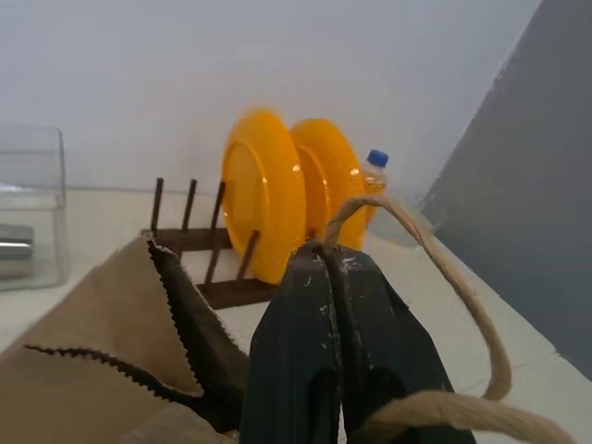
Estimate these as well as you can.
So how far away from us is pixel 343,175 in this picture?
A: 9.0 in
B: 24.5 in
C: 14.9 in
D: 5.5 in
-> C
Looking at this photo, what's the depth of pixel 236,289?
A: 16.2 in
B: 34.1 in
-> A
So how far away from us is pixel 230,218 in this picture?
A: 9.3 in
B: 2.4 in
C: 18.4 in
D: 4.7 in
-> C
